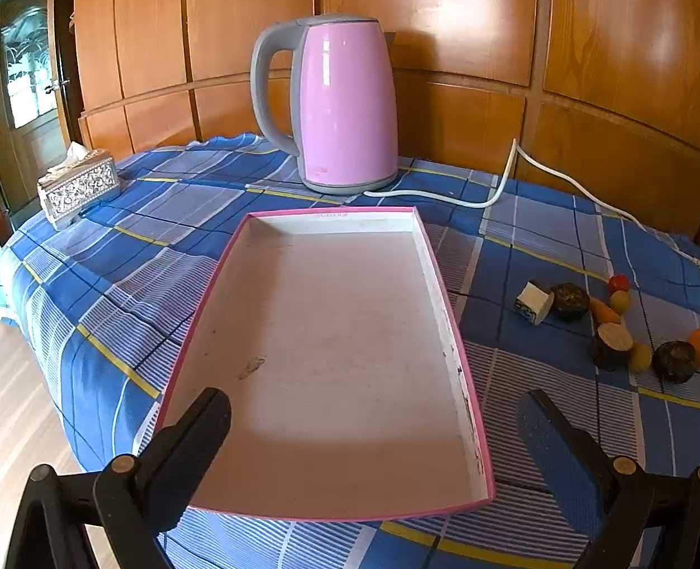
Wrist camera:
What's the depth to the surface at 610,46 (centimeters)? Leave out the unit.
30.1

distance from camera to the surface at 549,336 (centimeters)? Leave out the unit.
25.2

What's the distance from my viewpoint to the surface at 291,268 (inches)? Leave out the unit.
12.8

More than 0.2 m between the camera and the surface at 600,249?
Yes

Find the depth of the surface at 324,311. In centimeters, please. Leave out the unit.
27.7

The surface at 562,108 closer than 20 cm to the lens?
No

